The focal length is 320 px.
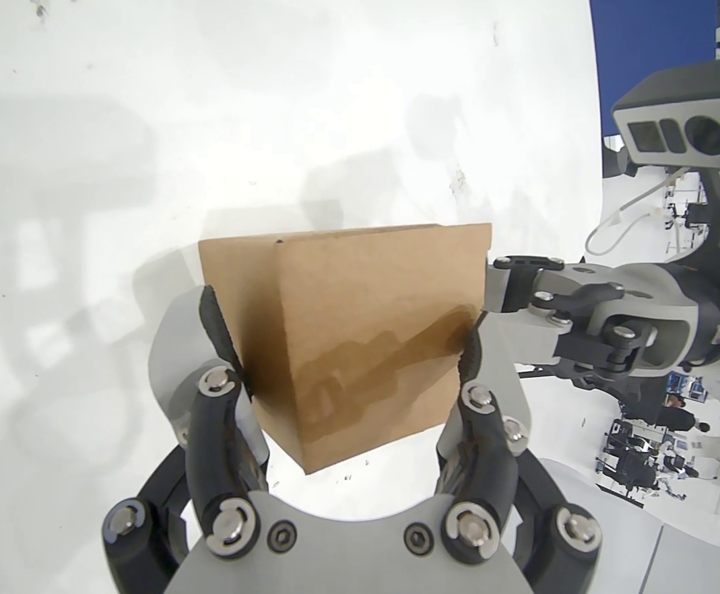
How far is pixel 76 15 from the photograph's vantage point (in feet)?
0.351

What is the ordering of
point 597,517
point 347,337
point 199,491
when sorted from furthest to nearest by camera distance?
point 597,517
point 347,337
point 199,491

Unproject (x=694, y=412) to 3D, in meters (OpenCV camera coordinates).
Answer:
(5.616, 1.909, 5.085)

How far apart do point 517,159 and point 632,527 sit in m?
0.443

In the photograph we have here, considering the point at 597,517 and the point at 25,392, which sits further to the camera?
the point at 597,517

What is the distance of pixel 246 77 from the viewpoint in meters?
0.153

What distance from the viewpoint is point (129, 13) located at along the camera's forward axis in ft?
0.389

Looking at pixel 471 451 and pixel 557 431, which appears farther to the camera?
pixel 557 431

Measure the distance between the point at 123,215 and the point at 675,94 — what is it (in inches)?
8.92

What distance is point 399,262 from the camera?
0.107m

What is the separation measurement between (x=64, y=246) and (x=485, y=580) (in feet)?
0.535

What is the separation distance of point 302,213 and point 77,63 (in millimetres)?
110

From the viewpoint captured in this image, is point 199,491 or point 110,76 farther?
point 110,76

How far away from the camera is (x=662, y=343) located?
150 mm

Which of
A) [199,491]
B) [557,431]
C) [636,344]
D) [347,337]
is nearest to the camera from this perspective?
[199,491]

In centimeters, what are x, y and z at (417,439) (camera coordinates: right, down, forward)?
(5.4, 13.3, 29.7)

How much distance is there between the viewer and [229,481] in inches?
2.49

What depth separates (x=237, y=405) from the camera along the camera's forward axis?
82mm

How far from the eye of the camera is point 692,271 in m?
0.169

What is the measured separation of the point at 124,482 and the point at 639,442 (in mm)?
7830

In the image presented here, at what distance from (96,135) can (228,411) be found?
0.121 meters

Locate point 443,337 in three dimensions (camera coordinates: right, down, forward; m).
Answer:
(0.031, 0.015, 0.122)

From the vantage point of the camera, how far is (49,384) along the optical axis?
0.115 metres
